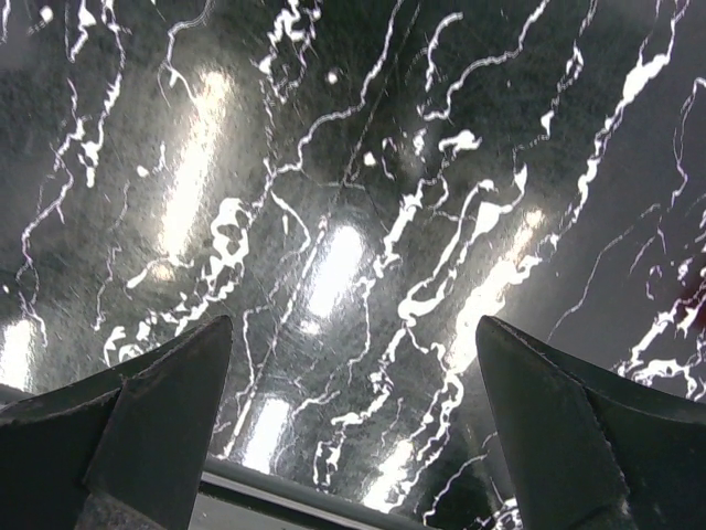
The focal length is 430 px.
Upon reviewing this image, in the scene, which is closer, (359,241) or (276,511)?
(359,241)

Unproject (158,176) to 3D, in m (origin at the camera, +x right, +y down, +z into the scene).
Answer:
(-0.120, -0.056, 0.259)

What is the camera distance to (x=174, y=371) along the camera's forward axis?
0.342 ft

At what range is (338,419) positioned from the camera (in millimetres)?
323

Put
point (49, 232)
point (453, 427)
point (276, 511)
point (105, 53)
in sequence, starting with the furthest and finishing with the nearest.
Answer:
point (276, 511) → point (453, 427) → point (49, 232) → point (105, 53)

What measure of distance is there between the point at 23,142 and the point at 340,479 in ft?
1.046

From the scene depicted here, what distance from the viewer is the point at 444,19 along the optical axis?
226mm

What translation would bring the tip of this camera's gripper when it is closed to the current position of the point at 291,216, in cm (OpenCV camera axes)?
(-3.9, -5.2, 11.7)

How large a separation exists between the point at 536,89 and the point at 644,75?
0.192 ft

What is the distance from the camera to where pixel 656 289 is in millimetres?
280

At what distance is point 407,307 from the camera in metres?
0.288

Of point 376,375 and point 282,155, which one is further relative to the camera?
point 376,375

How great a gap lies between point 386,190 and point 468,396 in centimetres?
16.2

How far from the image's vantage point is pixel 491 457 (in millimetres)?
334

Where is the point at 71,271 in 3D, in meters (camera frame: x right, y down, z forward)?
(-0.189, 0.001, 0.283)

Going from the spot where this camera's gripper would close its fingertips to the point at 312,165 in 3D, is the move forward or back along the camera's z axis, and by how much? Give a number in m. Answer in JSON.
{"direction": "forward", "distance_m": 0.106}

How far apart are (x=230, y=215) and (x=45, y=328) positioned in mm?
161

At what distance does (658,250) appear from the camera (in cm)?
27.0

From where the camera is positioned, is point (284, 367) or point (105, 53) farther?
point (284, 367)

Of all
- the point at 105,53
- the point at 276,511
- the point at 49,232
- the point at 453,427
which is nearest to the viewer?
the point at 105,53

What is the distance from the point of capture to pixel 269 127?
0.247 meters

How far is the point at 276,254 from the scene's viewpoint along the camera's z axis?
27.6cm

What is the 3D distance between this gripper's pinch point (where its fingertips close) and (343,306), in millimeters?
139

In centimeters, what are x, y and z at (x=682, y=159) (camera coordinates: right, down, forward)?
(19.0, -6.4, 24.9)

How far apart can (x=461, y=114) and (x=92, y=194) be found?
0.745 feet

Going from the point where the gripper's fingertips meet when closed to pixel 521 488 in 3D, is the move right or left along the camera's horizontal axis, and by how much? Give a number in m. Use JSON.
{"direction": "right", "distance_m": 0.045}

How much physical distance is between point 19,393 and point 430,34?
0.377 meters
